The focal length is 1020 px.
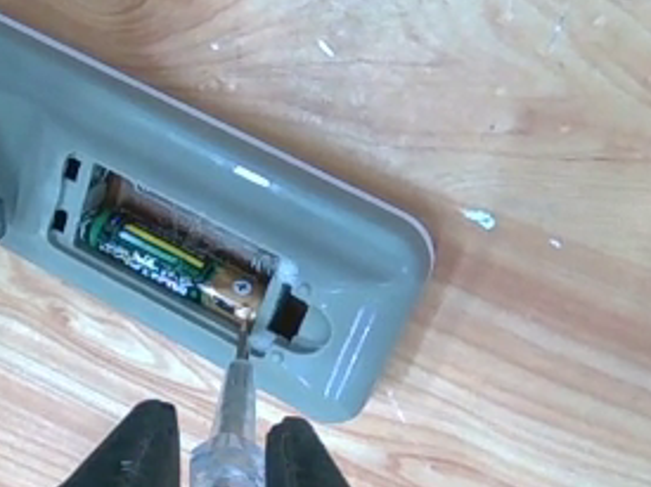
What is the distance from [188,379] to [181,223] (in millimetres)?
48

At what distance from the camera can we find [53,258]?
227 mm

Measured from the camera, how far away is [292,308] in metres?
0.214

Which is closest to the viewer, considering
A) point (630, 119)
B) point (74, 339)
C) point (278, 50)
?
point (630, 119)

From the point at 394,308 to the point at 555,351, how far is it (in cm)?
3.5

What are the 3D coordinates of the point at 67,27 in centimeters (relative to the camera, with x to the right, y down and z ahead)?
(-5.9, -4.9, 23.0)

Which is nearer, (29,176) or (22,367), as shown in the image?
(29,176)

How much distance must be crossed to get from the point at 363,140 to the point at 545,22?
0.142ft

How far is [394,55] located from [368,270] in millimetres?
43

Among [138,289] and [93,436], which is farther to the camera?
[93,436]

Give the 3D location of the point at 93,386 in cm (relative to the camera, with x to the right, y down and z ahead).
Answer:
(-6.1, 3.8, 26.1)

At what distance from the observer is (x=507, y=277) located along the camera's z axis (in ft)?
0.695

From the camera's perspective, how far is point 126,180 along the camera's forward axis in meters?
0.217

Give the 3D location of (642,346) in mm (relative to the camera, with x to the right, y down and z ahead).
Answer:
(63, 21, 206)

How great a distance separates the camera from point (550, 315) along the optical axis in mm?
211

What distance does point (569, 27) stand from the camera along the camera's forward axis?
193 mm

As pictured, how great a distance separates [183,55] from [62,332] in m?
0.082

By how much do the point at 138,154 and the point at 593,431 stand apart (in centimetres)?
11.2

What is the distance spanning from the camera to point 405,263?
0.208 m

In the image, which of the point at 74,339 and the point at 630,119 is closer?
the point at 630,119

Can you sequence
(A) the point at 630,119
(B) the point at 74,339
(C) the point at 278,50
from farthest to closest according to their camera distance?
(B) the point at 74,339
(C) the point at 278,50
(A) the point at 630,119

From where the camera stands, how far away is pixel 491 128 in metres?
0.204

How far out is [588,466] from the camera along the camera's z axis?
0.718 feet
